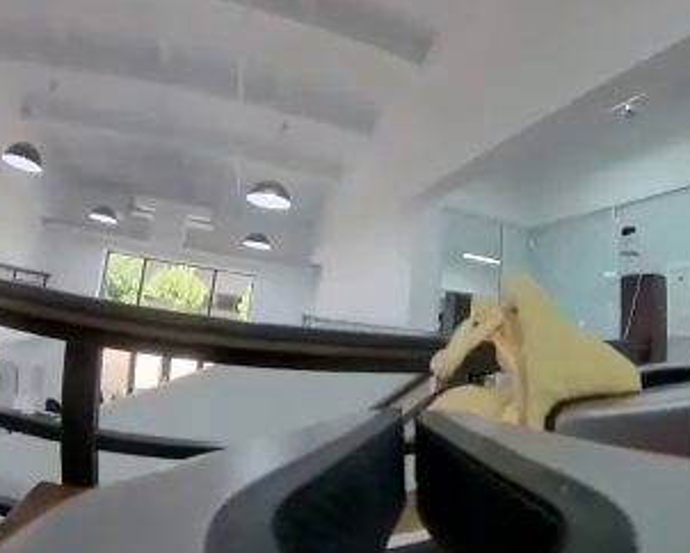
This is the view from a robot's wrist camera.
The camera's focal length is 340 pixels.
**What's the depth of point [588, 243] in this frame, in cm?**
About 321.9 cm from the camera.

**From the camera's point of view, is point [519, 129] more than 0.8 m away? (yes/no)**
Yes

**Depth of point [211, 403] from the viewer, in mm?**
About 1922 mm from the camera.

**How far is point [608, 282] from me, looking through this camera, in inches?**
Looks like 115.6 in.

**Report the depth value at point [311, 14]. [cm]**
It's 271.6 cm away.

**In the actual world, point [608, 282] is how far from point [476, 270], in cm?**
Roughly 149.8 cm in a straight line.

